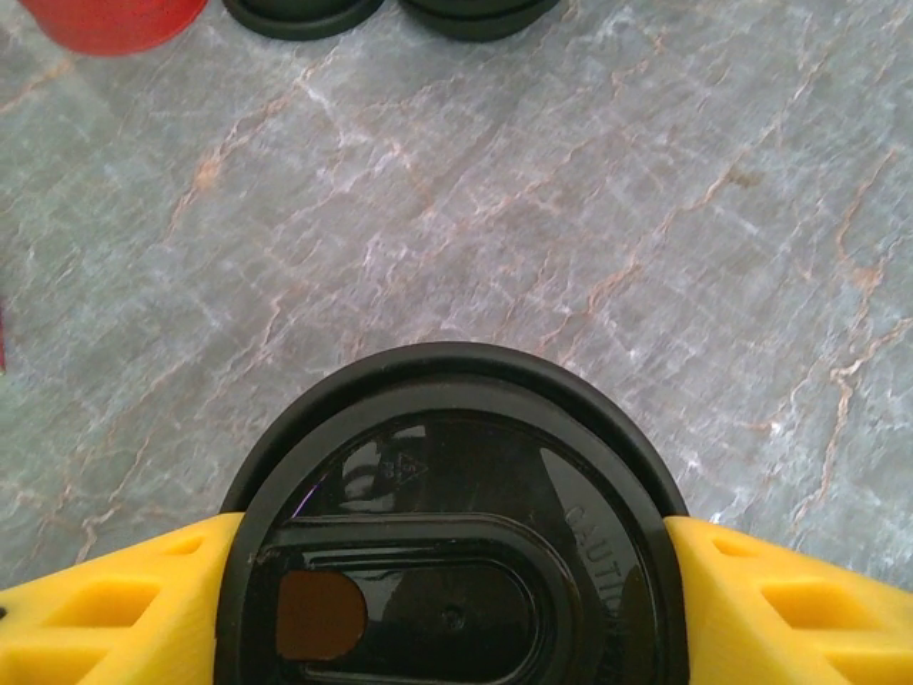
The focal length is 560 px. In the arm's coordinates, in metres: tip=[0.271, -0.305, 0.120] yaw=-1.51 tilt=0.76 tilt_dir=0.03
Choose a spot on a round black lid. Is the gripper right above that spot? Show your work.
Round black lid: at (454, 507)
Spot straight below the gripper: (456, 551)
Error right in the image: about -0.001 m
Error up in the image: about 0.007 m
Image right, in the arm's axes = (cos(yaw), sin(yaw)) = (cos(-1.51), sin(-1.51)) = (0.061, -0.998)
Image up, in the arm's axes = (-sin(yaw), cos(yaw)) = (0.998, 0.061)
Move = error right * image right + error up * image up = -0.001 * (0.061, -0.998) + 0.007 * (0.998, 0.061) = (0.007, 0.001) m
Target = tip + move = (0.271, -0.305) + (0.007, 0.001) = (0.278, -0.304) m
Distance to move = sqrt(0.007^2 + 0.001^2) = 0.007 m
Lined up (within 0.02 m)? 0.007 < 0.02, so yes
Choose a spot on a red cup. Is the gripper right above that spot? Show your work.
Red cup: at (93, 27)
Spot straight below the gripper: (456, 551)
Error right in the image: about -0.164 m
Error up in the image: about 0.222 m
Image right, in the arm's axes = (cos(yaw), sin(yaw)) = (cos(-1.51), sin(-1.51)) = (0.061, -0.998)
Image up, in the arm's axes = (-sin(yaw), cos(yaw)) = (0.998, 0.061)
Move = error right * image right + error up * image up = -0.164 * (0.061, -0.998) + 0.222 * (0.998, 0.061) = (0.212, 0.177) m
Target = tip + move = (0.271, -0.305) + (0.212, 0.177) = (0.483, -0.128) m
Distance to move = sqrt(0.212^2 + 0.177^2) = 0.276 m
Lined up (within 0.02 m)? 0.276 >= 0.02, so no
